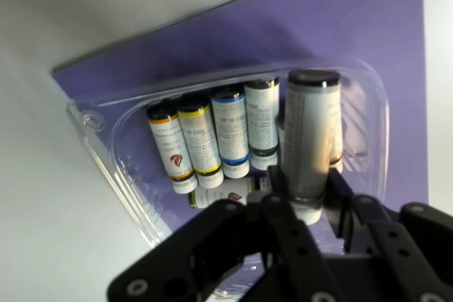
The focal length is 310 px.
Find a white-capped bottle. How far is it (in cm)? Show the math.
Location: (307, 138)
Edge pixels: (284, 144), (332, 147)
Span in the image = sqrt((332 - 284)**2 + (147 - 144)**2) = 48 px
Real span ~ 2.4 cm
Depth = focal length * real span / span in the image = 310 * 2.4 / 48 = 15.5 cm
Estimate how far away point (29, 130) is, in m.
0.265
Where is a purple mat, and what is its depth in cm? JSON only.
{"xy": [406, 108], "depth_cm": 24.0}
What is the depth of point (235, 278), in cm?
38.4
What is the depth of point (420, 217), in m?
0.114
